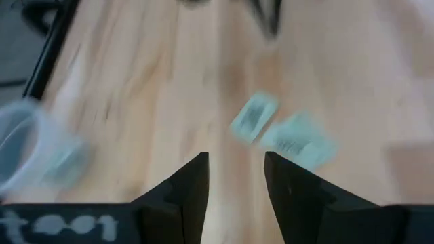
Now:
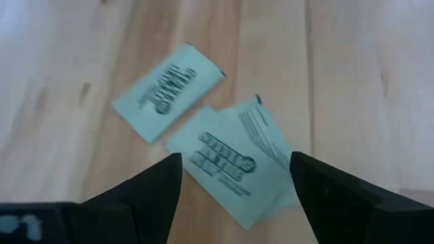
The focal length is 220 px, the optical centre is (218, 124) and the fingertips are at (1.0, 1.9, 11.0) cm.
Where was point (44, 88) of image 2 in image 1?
[189, 128]
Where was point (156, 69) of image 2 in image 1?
[243, 109]
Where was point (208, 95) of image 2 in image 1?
[272, 118]
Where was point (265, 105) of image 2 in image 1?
[303, 118]
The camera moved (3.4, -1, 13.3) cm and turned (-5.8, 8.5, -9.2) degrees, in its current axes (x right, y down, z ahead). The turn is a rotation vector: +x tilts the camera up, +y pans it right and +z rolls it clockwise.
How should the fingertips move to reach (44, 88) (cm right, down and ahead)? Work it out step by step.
Same point in image 1: (189, 128)
Lens distortion: small
Without the rotation = (189, 128) rotated by (5.8, -8.5, 9.2) degrees = (156, 98)
Shift in x = 156 - 44 = 112 px
Pixels from centre = 156 - 218 = -62 px
Depth = (focal length * move right - pixels from centre * move ahead) / shift = (220 * 3.4 - (-62) * 13.3) / 112 = (748 - (-824.6)) / 112 = 1572.6 / 112 = 14.0 cm
Right of the camera = (x - centre x) * depth / focal length = (44 - 218) * 14.0 / 220 = -11.1 cm
Down from the camera = (y - centre y) * depth / focal length = (88 - 124) * 14.0 / 220 = -2.3 cm
From the fingertips = (right, down, depth) - fingertips = (-11.1, -2.3, 14.0) - (1.0, 1.9, 11.0) = (-12.1, -4.2, 3.0) cm
Between the fingers? no
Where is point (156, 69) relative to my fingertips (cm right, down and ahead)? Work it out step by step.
Same point in image 1: (243, 109)
Lens distortion: small
Without the rotation = (243, 109) rotated by (5.8, -8.5, 9.2) degrees = (214, 88)
Shift in x = 214 - 156 = 58 px
Pixels from centre = 214 - 218 = -4 px
Depth = (focal length * move right - pixels from centre * move ahead) / shift = (220 * 3.4 - (-4) * 13.3) / 58 = (748 - (-53.2)) / 58 = 801.2 / 58 = 13.8 cm
Right of the camera = (x - centre x) * depth / focal length = (156 - 218) * 13.8 / 220 = -3.9 cm
Down from the camera = (y - centre y) * depth / focal length = (69 - 124) * 13.8 / 220 = -3.5 cm
From the fingertips = (right, down, depth) - fingertips = (-3.9, -3.5, 13.8) - (1.0, 1.9, 11.0) = (-4.9, -5.4, 2.8) cm
Between the fingers? no
